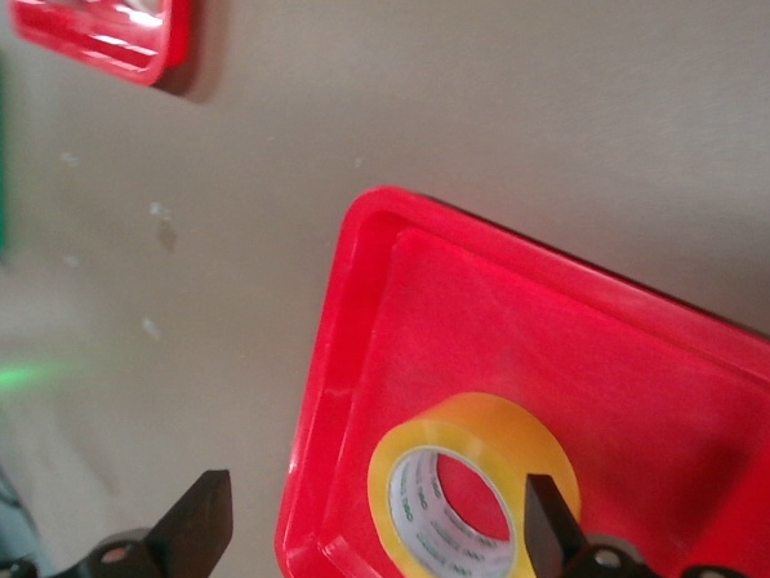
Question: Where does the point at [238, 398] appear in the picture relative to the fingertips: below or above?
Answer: above

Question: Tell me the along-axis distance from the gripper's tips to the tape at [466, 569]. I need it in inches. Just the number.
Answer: 4

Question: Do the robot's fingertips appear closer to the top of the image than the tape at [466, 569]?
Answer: yes

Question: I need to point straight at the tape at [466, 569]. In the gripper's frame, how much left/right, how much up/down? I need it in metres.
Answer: right 0.04, down 0.11

